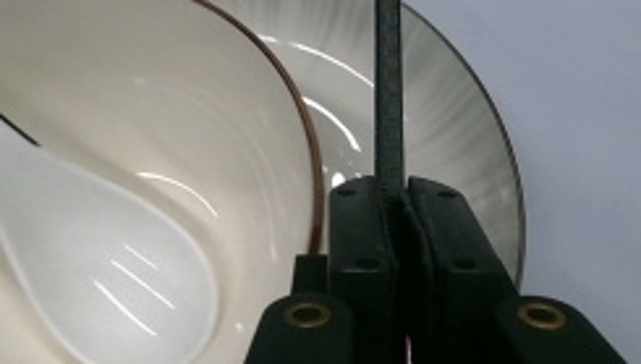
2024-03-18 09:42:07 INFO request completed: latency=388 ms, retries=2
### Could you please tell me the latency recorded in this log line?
388 ms

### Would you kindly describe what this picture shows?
A black gripper with a thin dark stick between its jaws is above a cream dish with a white spoon-like object in it, next to a round greyish dish on a pale surface.

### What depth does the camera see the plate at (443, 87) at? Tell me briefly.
Looks like 7.0 inches.

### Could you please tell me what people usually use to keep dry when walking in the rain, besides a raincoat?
An umbrella

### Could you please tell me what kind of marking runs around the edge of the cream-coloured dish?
A brown rim line

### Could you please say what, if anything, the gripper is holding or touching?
It appears to be holding a thin, dark, upright stick.

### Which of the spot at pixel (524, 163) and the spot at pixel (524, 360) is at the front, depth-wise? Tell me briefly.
The spot at pixel (524, 360), it seems.

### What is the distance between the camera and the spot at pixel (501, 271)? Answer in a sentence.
I'd say 3.0 inches.

